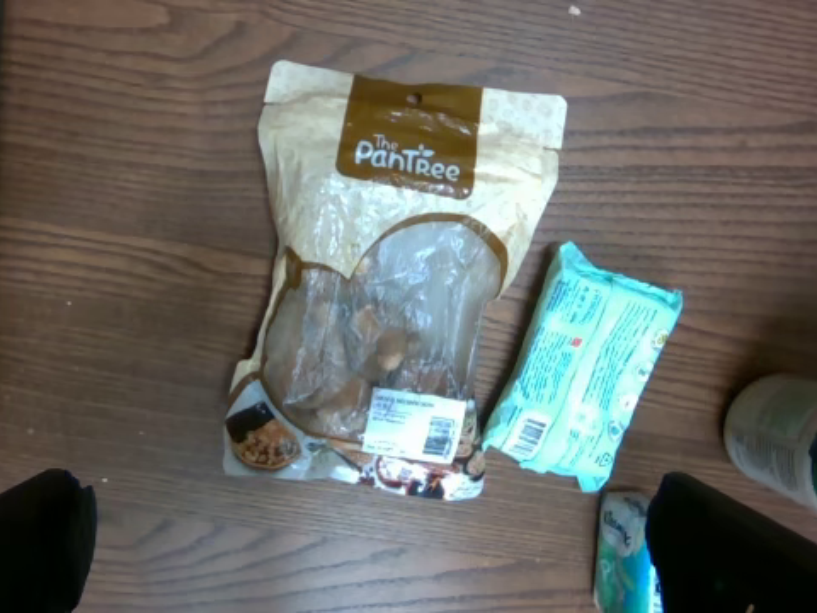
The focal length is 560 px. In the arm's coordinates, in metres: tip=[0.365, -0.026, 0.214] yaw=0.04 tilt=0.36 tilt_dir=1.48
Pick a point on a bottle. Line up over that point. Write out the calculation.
Bottle: pixel (811, 431)
Spot straight below the gripper: (333, 334)
Error right in the image: about 0.238 m
Error up in the image: about -0.045 m
Image right, in the arm's axes = (cos(yaw), sin(yaw)) = (cos(0.04), sin(0.04)) = (0.999, 0.040)
Image up, in the arm's axes = (-sin(yaw), cos(yaw)) = (-0.040, 0.999)
Move = error right * image right + error up * image up = 0.238 * (0.999, 0.040) + (-0.045) * (-0.040, 0.999) = (0.240, -0.035) m
Target = tip + move = (0.365, -0.026) + (0.240, -0.035) = (0.605, -0.061) m
Distance to move = sqrt(0.240^2 + (-0.035)^2) = 0.243 m
Already lined up (within 0.02 m)? 0.243 >= 0.02, so no
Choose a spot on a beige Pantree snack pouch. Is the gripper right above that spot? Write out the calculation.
Beige Pantree snack pouch: pixel (412, 167)
Spot straight below the gripper: (333, 334)
Error right in the image: about 0.040 m
Error up in the image: about 0.085 m
Image right, in the arm's axes = (cos(yaw), sin(yaw)) = (cos(0.04), sin(0.04)) = (0.999, 0.040)
Image up, in the arm's axes = (-sin(yaw), cos(yaw)) = (-0.040, 0.999)
Move = error right * image right + error up * image up = 0.040 * (0.999, 0.040) + 0.085 * (-0.040, 0.999) = (0.037, 0.087) m
Target = tip + move = (0.365, -0.026) + (0.037, 0.087) = (0.402, 0.061) m
Distance to move = sqrt(0.037^2 + 0.087^2) = 0.095 m
Lined up (within 0.02 m)? 0.095 >= 0.02, so no
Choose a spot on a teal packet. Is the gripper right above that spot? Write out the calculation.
Teal packet: pixel (606, 315)
Spot straight below the gripper: (333, 334)
Error right in the image: about 0.146 m
Error up in the image: about 0.010 m
Image right, in the arm's axes = (cos(yaw), sin(yaw)) = (cos(0.04), sin(0.04)) = (0.999, 0.040)
Image up, in the arm's axes = (-sin(yaw), cos(yaw)) = (-0.040, 0.999)
Move = error right * image right + error up * image up = 0.146 * (0.999, 0.040) + 0.010 * (-0.040, 0.999) = (0.145, 0.016) m
Target = tip + move = (0.365, -0.026) + (0.145, 0.016) = (0.510, -0.010) m
Distance to move = sqrt(0.145^2 + 0.016^2) = 0.146 m
Lined up (within 0.02 m)? 0.146 >= 0.02, so no
